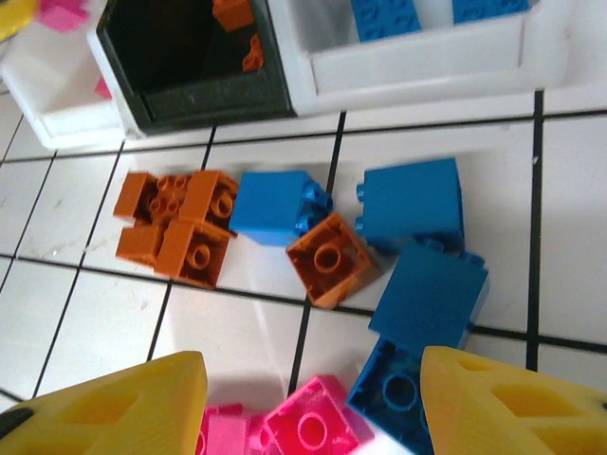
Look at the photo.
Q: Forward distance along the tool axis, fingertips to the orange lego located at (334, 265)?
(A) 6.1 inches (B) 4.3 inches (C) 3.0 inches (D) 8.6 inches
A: C
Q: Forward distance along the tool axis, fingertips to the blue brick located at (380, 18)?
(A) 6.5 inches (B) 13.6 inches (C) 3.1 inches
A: A
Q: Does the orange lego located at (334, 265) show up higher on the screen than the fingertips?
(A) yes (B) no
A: A
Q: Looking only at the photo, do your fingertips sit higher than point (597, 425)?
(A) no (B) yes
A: B
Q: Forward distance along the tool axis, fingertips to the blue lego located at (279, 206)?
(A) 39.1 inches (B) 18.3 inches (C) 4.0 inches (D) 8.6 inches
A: C
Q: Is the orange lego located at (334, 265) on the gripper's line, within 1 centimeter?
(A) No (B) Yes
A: A
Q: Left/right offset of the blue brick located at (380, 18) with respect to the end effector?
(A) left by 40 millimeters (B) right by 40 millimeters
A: B
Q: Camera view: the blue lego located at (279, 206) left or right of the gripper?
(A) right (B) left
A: B
